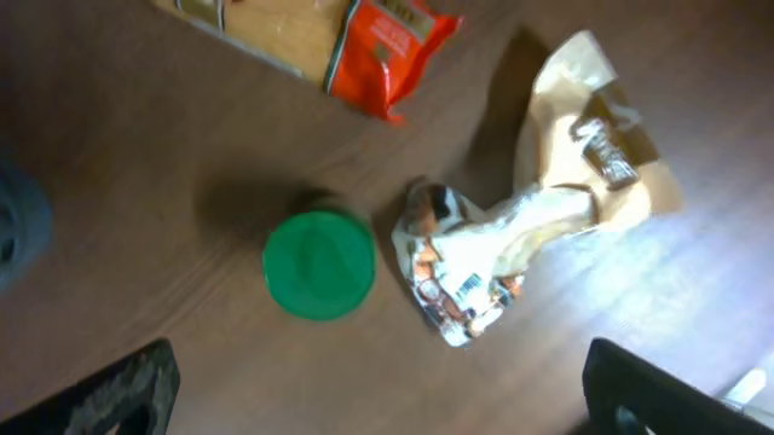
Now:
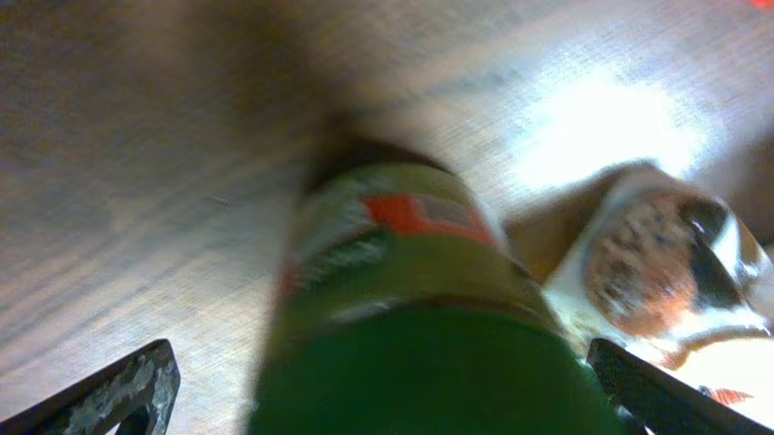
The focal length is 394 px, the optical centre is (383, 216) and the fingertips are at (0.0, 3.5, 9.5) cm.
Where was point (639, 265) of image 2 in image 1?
[417, 212]
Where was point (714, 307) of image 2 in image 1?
[441, 219]
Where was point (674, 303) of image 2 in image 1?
[428, 221]
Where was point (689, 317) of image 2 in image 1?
[434, 225]
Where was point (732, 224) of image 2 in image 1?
[449, 190]
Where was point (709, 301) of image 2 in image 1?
[439, 217]
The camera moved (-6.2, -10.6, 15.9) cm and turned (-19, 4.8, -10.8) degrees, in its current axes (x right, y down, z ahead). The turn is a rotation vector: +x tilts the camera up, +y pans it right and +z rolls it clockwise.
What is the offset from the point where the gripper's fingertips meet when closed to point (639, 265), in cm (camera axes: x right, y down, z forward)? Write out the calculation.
Match in image 1: (417, 212)
Lens distortion: small
With the camera's turn undone = (417, 212) rotated by (19, -4.8, 10.8) degrees = (398, 81)
Shift in x = 398 − 639 = -241 px
Pixels from centre = 398 − 383 = 15 px
Depth = (focal length × move right − pixels from centre × move ahead) ÷ shift = (394 × (-6.2) − 15 × 15.9) ÷ (-241) = (-2442.8 − 238.5) ÷ (-241) = -2681.3 ÷ (-241) = 11.1 cm
Right of the camera = (x − centre x) × depth ÷ focal length = (639 − 383) × 11.1 ÷ 394 = 7.2 cm
Down from the camera = (y − centre y) × depth ÷ focal length = (265 − 216) × 11.1 ÷ 394 = 1.4 cm
From the fingertips = (right, down, depth) − fingertips = (7.2, 1.4, 11.1) − (0.0, 3.5, 9.5) = (7.2, -2.1, 1.6) cm
Would the fingertips close on that exact spot? no
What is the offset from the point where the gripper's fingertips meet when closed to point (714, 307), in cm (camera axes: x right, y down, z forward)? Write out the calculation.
Match in image 1: (441, 219)
Lens distortion: small
With the camera's turn undone = (441, 219) rotated by (19, -4.8, 10.8) degrees = (421, 93)
Shift in x = 421 − 714 = -293 px
Pixels from centre = 421 − 383 = 38 px
Depth = (focal length × move right − pixels from centre × move ahead) ÷ shift = (394 × (-6.2) − 38 × 15.9) ÷ (-293) = (-2442.8 − 604.2) ÷ (-293) = -3047 ÷ (-293) = 10.4 cm
Right of the camera ≈ 8.9 cm
Down from the camera ≈ 2.4 cm
From the fingertips = (right, down, depth) − fingertips = (8.9, 2.4, 10.4) − (0.0, 3.5, 9.5) = (8.9, -1.1, 0.9) cm
Would the fingertips close on that exact spot? no
